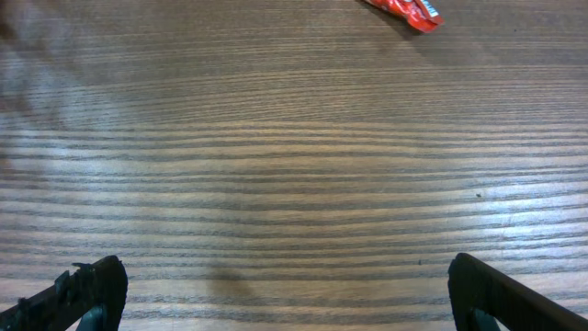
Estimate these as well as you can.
camera range to the spot at pixel 201,195 (inches): 6.7
the spot at pixel 49,119 ↔ the spot at pixel 201,195 distance (inches): 4.0
the spot at pixel 49,119 distance to camera (inches): 6.8
the spot at pixel 144,152 distance from viewpoint (inches): 6.8
the spot at pixel 480,128 range from camera (inches): 7.8
distance camera to the spot at pixel 184,176 (inches): 6.7
